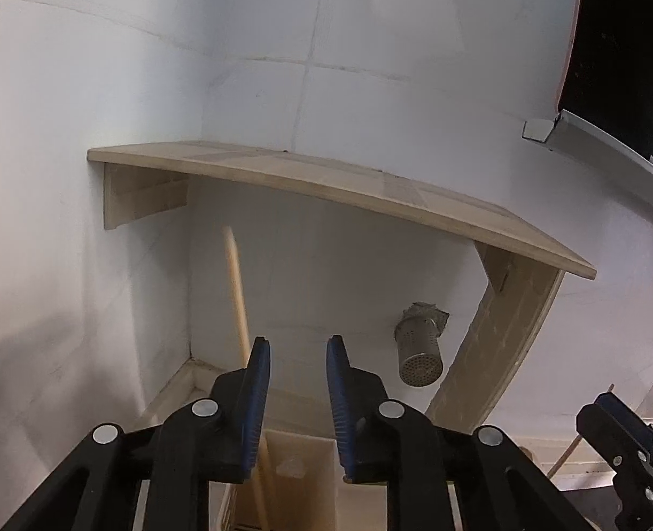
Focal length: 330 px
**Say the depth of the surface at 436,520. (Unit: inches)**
around 1.7 inches

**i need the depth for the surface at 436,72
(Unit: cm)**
around 23.5 centimeters

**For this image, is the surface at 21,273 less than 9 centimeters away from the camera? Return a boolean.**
false

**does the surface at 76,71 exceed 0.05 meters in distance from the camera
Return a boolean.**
true

